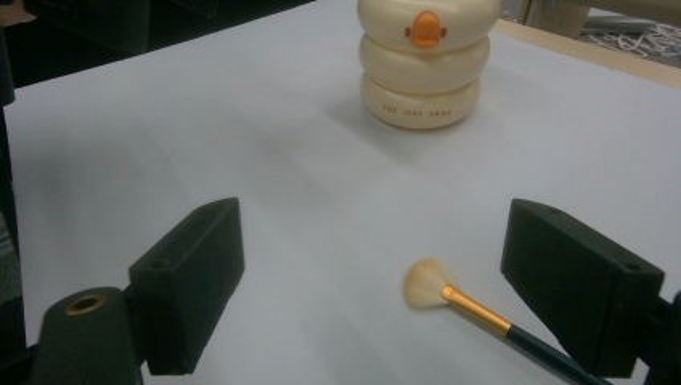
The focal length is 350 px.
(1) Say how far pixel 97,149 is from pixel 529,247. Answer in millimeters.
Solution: Estimated: 335 millimeters.
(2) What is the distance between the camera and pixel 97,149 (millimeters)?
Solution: Roughly 297 millimeters.
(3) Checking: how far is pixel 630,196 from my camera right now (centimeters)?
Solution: 22.4 centimeters from the camera.
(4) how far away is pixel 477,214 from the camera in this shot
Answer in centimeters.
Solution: Roughly 22.2 centimeters.
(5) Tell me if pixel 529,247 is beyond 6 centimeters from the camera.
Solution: Yes
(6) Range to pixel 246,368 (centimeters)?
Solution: That's 16.5 centimeters.
